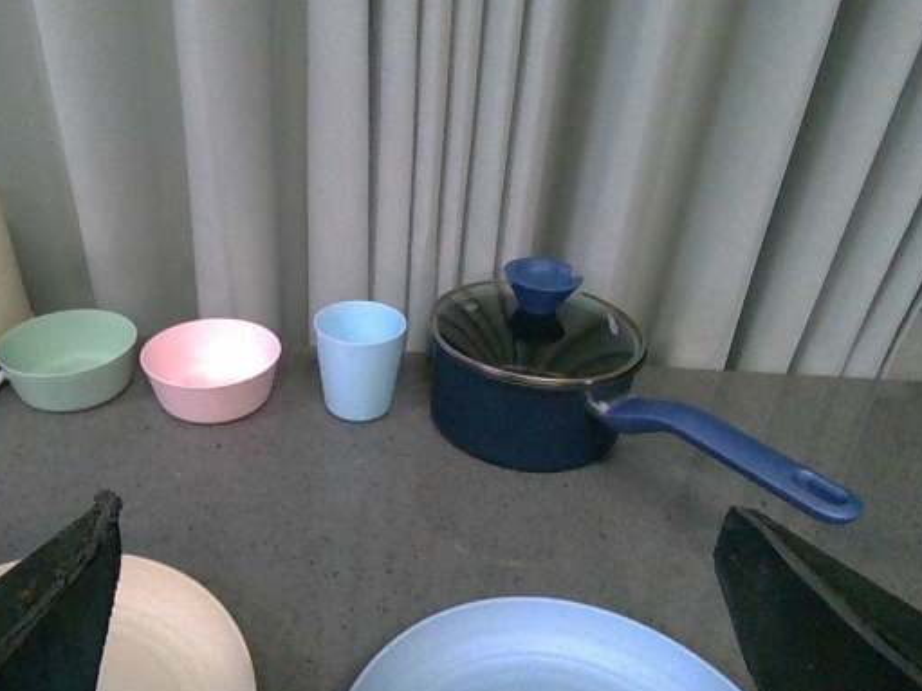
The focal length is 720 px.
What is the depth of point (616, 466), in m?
0.551
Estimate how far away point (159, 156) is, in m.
0.658
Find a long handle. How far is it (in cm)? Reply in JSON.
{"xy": [773, 469], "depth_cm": 41.9}
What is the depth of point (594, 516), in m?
0.504
